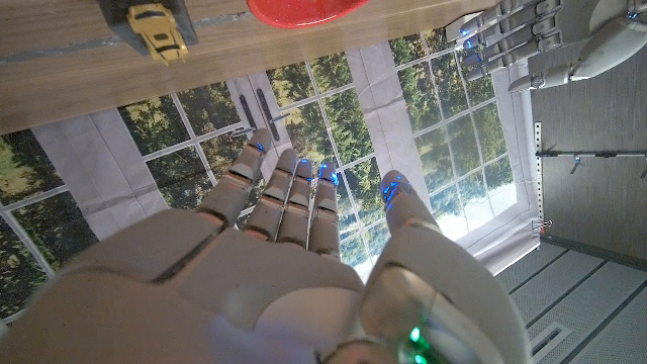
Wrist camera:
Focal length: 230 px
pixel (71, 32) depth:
0.244 m
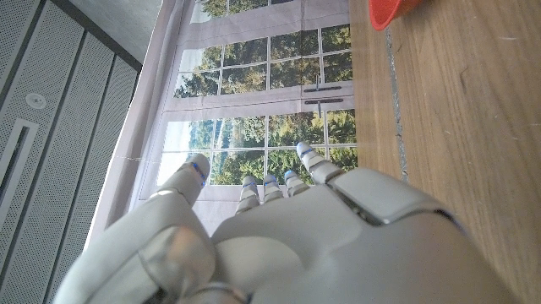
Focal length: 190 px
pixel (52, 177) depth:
1.041 m
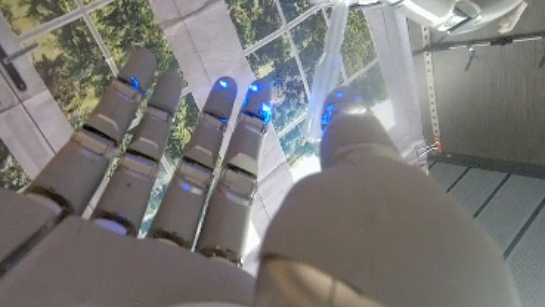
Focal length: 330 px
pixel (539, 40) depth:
1.825 m
